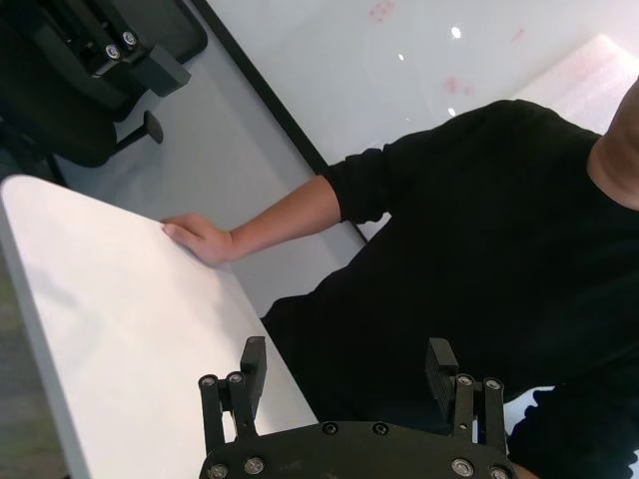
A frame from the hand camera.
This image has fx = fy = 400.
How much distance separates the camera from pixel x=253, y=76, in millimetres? 1587
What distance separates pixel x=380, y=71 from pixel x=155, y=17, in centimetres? 96.8
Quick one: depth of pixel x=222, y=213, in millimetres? 1542
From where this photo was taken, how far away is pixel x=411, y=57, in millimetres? 1412
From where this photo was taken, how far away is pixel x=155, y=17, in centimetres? 161.1
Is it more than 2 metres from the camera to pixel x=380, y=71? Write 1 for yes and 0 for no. 0
